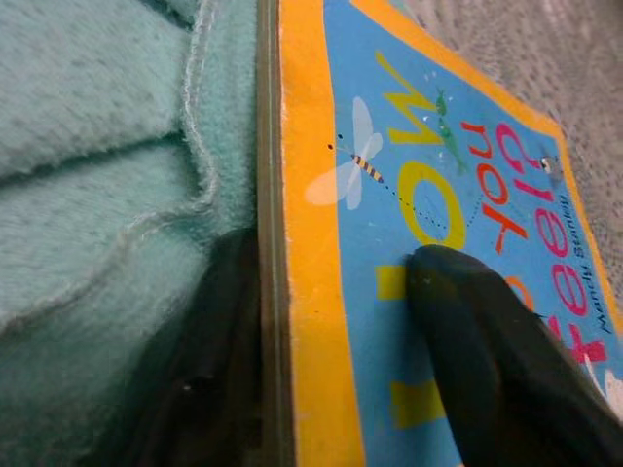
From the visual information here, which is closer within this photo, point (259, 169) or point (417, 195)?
point (259, 169)

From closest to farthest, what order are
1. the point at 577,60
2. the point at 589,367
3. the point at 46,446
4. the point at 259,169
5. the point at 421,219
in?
the point at 46,446 < the point at 259,169 < the point at 421,219 < the point at 589,367 < the point at 577,60

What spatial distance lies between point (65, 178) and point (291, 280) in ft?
0.149

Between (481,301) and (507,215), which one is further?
(507,215)

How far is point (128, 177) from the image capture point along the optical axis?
0.078 meters

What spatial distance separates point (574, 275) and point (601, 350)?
0.030 m

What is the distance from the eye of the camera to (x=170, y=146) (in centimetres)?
8.4

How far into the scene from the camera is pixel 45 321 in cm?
6.3

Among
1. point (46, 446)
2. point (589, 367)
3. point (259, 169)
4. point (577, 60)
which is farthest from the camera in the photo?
point (577, 60)

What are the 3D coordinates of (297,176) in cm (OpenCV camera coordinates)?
(-0.4, -1.3, 8.6)

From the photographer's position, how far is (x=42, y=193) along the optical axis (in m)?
0.068

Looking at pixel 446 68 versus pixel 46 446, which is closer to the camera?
pixel 46 446

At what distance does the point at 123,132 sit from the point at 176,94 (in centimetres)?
1.6

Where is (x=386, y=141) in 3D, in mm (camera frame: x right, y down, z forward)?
(20, -27, 113)

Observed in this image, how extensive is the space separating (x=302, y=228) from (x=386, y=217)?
29mm

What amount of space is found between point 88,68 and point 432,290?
80 mm

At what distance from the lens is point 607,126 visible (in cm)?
28.7

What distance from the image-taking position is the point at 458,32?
0.605 feet

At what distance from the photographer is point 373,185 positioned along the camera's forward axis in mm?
103

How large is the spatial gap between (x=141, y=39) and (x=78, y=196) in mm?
35

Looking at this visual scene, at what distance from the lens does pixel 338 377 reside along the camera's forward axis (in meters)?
0.077

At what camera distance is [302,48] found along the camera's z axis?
0.327 feet

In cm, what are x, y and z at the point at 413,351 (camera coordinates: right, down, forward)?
(2.3, 2.7, 9.2)
